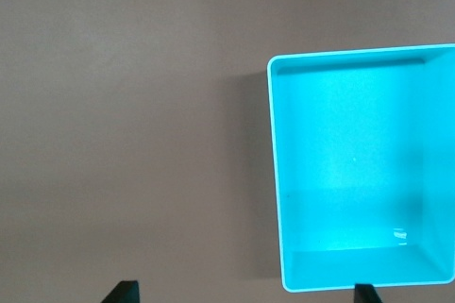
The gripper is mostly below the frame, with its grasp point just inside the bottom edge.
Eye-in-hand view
(1) Along the approach vector, what's the offset from the TCP to the bin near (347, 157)?
(A) 20.5 centimetres
(B) 37.5 centimetres
(C) 68.7 centimetres
Solution: B
(2) Tell me whether the bin sits left of the fingers.
(A) Yes
(B) No
Solution: B
